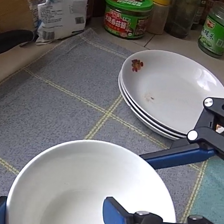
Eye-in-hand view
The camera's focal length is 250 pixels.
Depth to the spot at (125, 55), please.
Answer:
~18.4 inches
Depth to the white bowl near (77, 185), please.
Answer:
~6.7 inches
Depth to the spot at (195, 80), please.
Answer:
~16.4 inches
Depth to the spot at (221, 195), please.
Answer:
~11.9 inches
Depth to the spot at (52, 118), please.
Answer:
~12.9 inches
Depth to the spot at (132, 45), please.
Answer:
~20.0 inches
